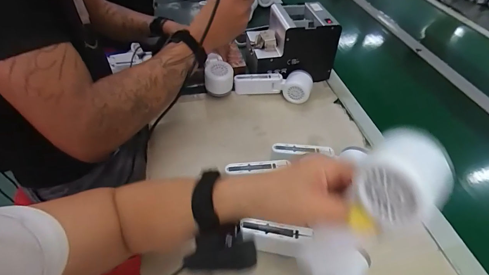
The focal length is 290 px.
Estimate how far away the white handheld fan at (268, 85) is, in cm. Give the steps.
Endpoints: (234, 87), (312, 87)
Real span ≈ 17.3 cm
Apparent span = 312 - 234 = 78 px
Distance from the camera = focal length × real span / apparent span = 290 × 17.3 / 78 = 64.3 cm
